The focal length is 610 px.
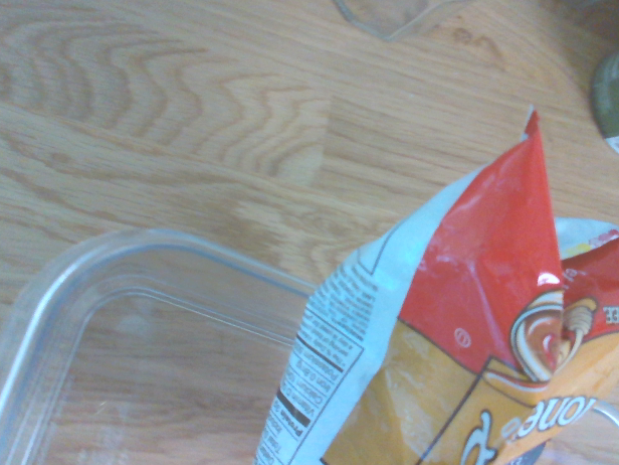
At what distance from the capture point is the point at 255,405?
0.34 metres

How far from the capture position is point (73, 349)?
302 mm

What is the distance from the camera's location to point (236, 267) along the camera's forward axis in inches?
13.35

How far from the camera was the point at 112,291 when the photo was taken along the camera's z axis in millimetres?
312

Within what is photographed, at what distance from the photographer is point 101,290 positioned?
0.31 metres

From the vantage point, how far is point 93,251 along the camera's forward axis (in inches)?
12.11

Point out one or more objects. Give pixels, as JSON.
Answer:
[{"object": "container", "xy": [78, 282]}, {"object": "chip bag", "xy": [459, 363]}]

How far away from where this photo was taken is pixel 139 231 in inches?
12.50
